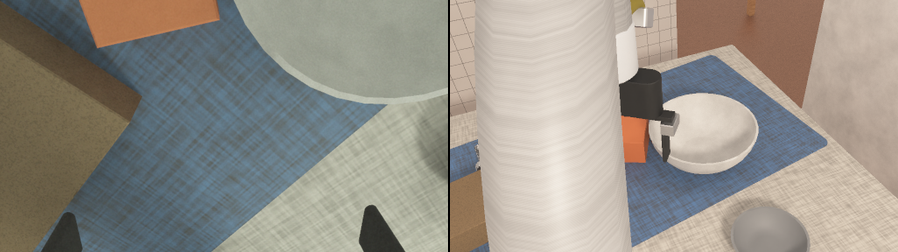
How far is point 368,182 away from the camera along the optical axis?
0.800 ft

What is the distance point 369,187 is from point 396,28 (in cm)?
11.2

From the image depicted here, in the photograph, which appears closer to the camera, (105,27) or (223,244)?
(105,27)

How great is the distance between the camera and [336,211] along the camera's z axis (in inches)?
10.02

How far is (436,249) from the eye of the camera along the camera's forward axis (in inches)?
10.79

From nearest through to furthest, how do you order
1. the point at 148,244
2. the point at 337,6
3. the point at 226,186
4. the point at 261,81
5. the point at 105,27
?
the point at 105,27 → the point at 337,6 → the point at 261,81 → the point at 226,186 → the point at 148,244

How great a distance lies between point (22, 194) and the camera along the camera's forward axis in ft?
0.642

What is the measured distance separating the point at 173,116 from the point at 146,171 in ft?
0.144

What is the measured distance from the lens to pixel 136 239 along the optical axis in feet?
0.851

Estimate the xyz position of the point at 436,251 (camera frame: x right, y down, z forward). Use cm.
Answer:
(16.3, 9.6, 27.5)

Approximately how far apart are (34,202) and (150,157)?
0.227ft

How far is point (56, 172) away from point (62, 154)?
0.012 metres

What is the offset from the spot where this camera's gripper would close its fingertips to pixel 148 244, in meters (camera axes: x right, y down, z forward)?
(-0.054, 0.048, 0.123)

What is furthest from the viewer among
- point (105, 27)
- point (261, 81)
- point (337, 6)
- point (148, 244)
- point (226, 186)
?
point (148, 244)

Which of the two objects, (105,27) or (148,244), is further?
(148,244)

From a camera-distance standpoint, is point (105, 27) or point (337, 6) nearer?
point (105, 27)

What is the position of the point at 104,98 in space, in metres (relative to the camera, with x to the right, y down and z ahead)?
(-0.060, -0.013, 0.179)

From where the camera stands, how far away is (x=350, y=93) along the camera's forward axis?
15.8 cm

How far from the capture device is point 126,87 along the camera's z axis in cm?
20.5

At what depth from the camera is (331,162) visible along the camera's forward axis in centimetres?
23.6

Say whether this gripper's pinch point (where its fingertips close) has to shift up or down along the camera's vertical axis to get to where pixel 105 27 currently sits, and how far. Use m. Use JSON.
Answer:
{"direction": "up", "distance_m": 0.081}

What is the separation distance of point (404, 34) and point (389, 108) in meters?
0.054

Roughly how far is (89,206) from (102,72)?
99 mm

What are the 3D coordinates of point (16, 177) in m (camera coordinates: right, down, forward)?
(-0.110, 0.027, 0.191)

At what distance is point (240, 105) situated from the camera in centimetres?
21.5

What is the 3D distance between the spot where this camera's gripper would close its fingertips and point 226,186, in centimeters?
10.3

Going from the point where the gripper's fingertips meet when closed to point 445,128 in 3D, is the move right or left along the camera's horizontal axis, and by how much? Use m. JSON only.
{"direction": "right", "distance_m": 0.141}
